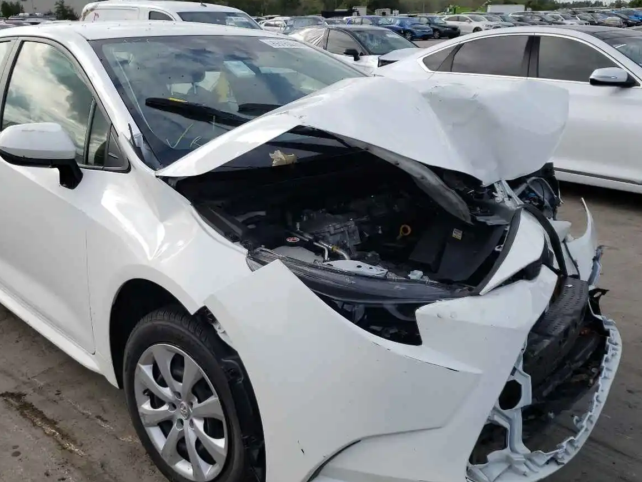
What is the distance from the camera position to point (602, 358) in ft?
9.14

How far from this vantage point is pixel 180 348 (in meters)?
2.44

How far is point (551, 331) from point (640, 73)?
500 cm

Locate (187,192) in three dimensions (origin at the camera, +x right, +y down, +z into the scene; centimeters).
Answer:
(-50, -18, 253)

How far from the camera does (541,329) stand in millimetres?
2420

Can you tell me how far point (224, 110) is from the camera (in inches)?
124

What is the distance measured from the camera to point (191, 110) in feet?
9.90

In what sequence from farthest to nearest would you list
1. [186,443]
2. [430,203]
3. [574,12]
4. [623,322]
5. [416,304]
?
[574,12] → [623,322] → [430,203] → [186,443] → [416,304]

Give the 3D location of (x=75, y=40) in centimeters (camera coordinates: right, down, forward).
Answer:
(-115, -94, 321)

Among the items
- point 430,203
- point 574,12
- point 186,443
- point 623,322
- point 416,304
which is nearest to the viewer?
point 416,304

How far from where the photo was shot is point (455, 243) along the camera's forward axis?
2.77 metres

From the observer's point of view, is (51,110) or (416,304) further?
(51,110)

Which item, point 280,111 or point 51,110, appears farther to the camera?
point 51,110

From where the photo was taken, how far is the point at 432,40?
34.0 metres

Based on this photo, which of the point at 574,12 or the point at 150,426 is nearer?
the point at 150,426

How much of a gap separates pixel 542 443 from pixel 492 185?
113 cm

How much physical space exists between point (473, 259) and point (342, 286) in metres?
0.70

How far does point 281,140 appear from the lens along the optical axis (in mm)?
2742

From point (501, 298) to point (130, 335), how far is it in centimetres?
143

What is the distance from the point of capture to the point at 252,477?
7.83ft

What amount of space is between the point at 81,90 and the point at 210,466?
1.75 m

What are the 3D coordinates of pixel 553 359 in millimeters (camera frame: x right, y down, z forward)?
(828, 424, 2450)

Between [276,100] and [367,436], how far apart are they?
1.87 m
